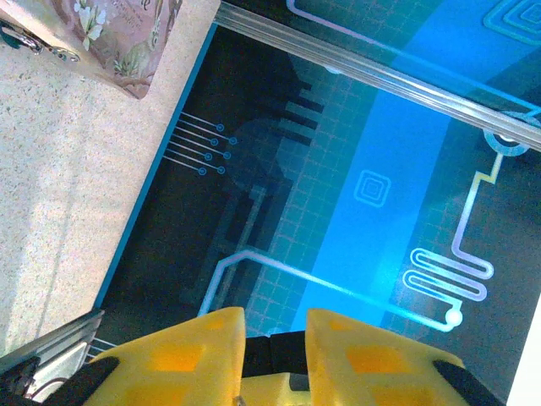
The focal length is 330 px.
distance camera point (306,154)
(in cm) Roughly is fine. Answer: 78
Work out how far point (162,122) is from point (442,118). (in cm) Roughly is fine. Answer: 65
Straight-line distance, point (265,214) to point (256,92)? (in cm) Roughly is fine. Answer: 29
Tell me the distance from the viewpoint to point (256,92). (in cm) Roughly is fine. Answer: 78
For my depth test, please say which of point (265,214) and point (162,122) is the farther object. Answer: point (265,214)
